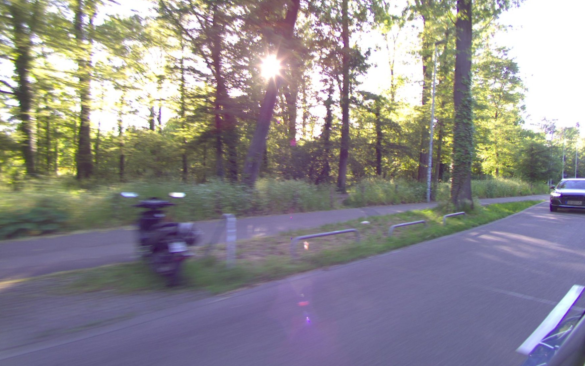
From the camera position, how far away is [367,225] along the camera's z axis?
9712 millimetres

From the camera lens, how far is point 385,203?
51.6 feet

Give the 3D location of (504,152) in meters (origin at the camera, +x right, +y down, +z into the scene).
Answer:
(22.73, -3.17, 35.90)

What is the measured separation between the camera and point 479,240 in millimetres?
8330

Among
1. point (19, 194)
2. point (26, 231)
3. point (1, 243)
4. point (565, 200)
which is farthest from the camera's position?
point (565, 200)

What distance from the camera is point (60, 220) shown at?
25.3 feet

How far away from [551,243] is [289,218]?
678 cm

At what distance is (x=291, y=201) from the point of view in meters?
12.1

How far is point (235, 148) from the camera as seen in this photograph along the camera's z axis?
1821cm

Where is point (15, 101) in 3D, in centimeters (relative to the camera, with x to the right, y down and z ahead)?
(-1096, -312, 1274)

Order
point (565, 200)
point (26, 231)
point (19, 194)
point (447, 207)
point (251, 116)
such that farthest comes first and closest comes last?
point (565, 200), point (251, 116), point (447, 207), point (19, 194), point (26, 231)

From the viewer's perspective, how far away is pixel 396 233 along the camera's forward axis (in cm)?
863

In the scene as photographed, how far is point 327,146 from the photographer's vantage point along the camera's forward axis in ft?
68.3

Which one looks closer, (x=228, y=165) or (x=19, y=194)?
(x=19, y=194)

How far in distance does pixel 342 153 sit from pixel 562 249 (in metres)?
14.7

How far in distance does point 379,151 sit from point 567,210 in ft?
39.8

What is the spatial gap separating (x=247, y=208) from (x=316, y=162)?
1208 centimetres

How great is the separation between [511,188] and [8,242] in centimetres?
3297

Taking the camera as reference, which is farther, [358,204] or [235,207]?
[358,204]

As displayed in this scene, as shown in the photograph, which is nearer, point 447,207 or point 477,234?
point 477,234

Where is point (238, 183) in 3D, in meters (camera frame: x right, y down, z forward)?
(-1.80, 0.03, 10.89)

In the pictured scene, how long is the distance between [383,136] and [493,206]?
35.7 feet

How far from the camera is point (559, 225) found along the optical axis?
11034 mm
